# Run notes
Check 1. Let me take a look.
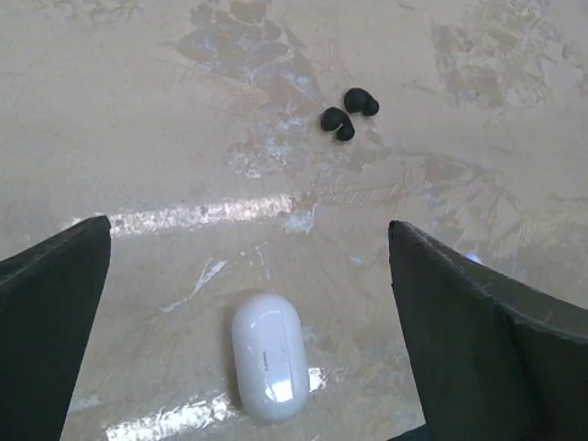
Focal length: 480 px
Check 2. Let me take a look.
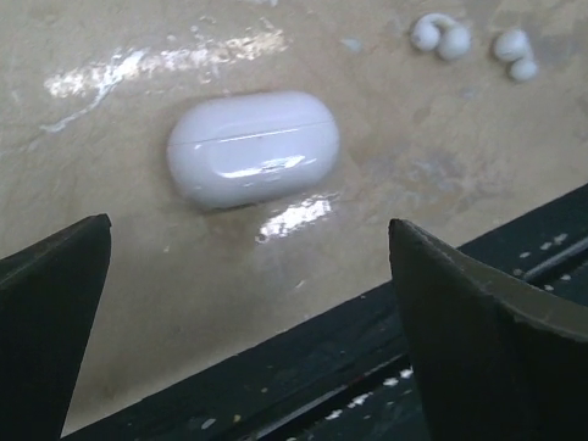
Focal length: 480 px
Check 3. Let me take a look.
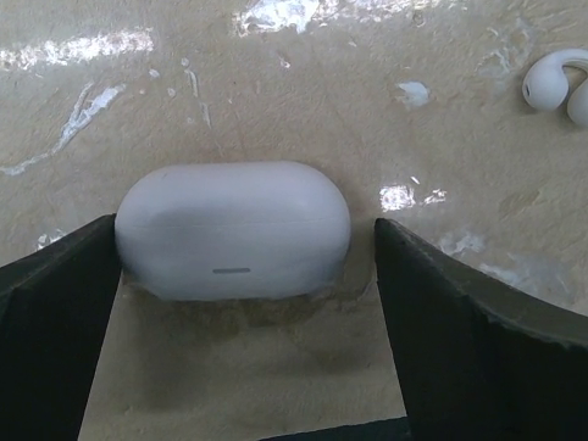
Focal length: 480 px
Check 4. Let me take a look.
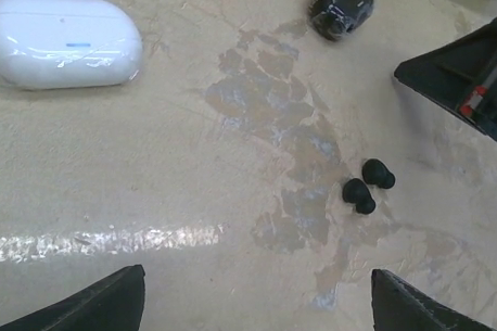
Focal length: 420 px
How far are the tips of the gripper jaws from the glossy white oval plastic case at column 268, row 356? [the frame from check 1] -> The glossy white oval plastic case at column 268, row 356 is 13.4 centimeters away.
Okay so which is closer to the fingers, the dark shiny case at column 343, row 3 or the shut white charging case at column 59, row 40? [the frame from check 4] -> I'd say the shut white charging case.
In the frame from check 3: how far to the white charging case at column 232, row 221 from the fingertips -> It measures 2.1 centimeters.
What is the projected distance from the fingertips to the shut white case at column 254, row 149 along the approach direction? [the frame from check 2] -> Approximately 3.3 centimeters.
